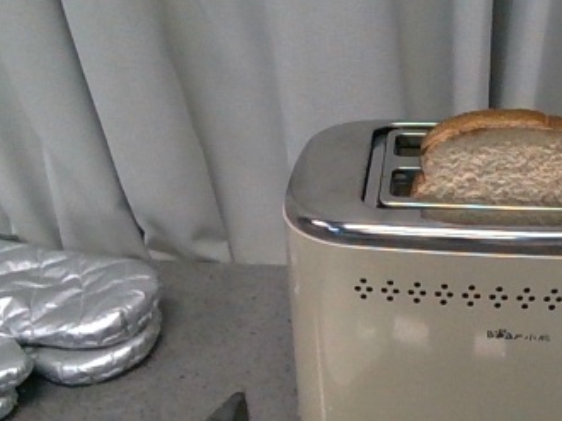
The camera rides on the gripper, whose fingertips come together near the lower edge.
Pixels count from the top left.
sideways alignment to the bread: Right by 5.0 cm.
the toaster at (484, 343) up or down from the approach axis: Down.
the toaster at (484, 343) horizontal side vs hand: Right.
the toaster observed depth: 35.3 cm.
